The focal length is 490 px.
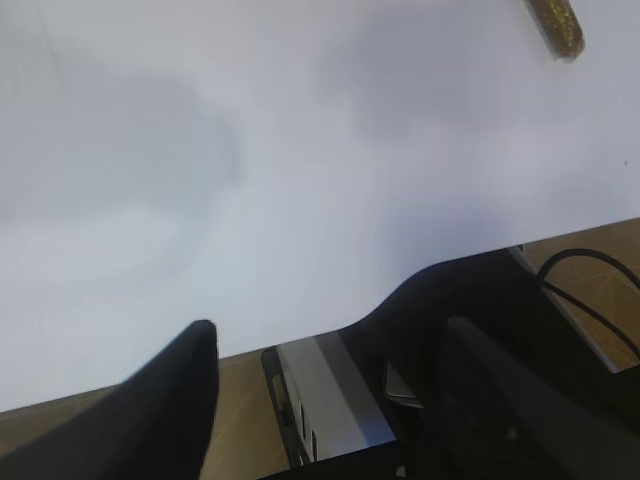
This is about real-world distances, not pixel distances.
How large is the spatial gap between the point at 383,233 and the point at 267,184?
0.066 meters

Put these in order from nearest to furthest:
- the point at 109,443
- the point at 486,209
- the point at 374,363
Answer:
the point at 109,443, the point at 486,209, the point at 374,363

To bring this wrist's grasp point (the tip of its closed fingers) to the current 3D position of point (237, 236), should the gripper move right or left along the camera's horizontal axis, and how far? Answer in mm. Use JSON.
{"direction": "left", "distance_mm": 43}

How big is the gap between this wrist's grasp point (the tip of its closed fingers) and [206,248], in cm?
13.6

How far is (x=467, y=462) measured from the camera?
0.334 feet

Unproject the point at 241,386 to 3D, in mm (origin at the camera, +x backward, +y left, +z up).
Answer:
(-1145, 182, -378)

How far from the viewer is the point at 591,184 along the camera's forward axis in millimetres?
274

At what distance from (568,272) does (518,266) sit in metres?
0.925

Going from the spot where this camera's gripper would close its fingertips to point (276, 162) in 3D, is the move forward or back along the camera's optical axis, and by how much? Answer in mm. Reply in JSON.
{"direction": "forward", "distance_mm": 119}

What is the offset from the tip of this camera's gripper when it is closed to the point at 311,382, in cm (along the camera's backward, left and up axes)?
(-53.4, 1.4, -17.9)

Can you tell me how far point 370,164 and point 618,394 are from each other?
0.425 m

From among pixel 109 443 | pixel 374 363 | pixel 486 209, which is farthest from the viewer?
pixel 374 363

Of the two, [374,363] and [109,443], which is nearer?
[109,443]

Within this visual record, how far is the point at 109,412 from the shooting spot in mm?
79

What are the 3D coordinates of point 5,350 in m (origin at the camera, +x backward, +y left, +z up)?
(-0.235, 0.149, -0.060)

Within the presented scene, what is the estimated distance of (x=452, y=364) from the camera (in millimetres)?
109

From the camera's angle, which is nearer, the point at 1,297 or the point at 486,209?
the point at 1,297

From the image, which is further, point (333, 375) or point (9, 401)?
point (333, 375)

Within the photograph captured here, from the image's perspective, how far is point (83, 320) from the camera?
23.9 centimetres

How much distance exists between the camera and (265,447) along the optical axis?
3.898 feet

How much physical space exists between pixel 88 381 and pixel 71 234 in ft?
0.247

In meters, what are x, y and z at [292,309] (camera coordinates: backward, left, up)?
(-0.258, 0.014, -0.045)

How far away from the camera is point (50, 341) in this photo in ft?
0.780

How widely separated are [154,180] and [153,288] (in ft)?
0.175

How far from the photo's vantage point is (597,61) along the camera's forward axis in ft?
0.851

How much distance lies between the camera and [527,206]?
0.270m

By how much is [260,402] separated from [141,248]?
1.012 meters
